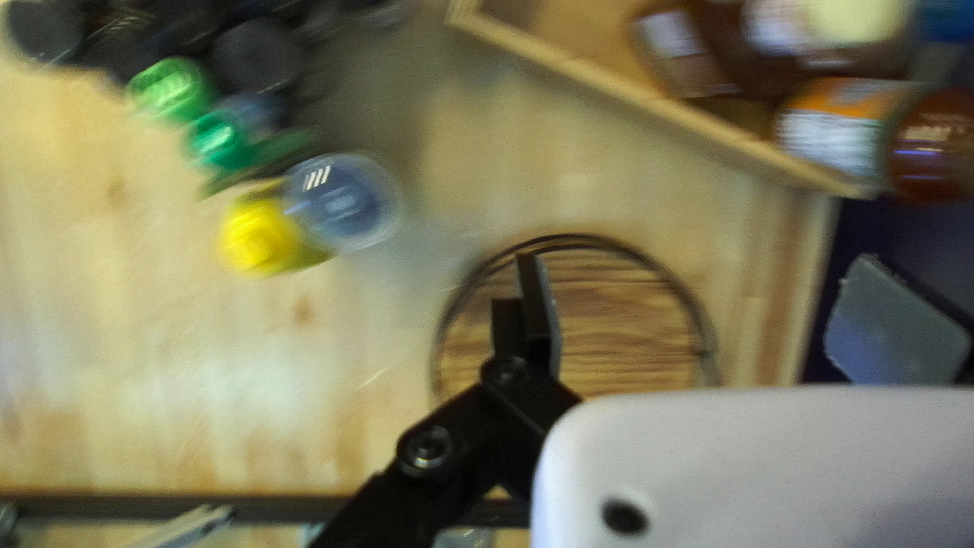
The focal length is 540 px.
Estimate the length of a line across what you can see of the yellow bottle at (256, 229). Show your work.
Actual size ≈ 5.4 cm
Endpoints: (234, 203), (290, 270)
Size in pixels = √((290 - 234)² + (270 - 203)²) = 87 px
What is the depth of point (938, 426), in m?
0.07
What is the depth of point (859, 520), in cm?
6.2
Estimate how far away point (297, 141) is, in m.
0.32
